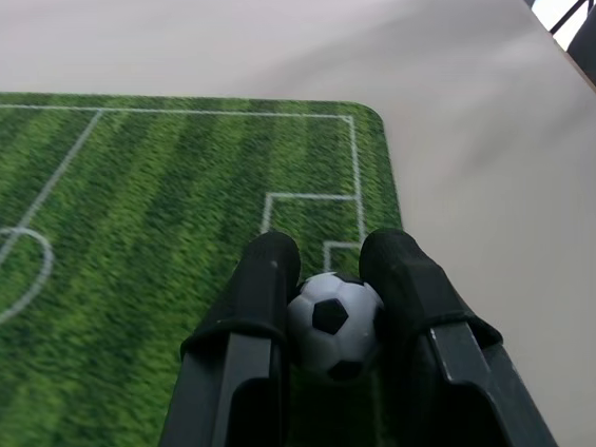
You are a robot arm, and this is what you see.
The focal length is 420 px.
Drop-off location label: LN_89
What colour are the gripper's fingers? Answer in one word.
Black
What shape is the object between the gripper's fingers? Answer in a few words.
Round, like a sphere
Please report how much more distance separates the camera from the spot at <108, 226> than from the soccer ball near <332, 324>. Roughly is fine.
around 5 centimetres
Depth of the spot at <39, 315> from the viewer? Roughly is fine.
around 10 centimetres
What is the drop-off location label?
The drop-off location label is LN_89.
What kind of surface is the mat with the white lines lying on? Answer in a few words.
A pale, smooth tabletop
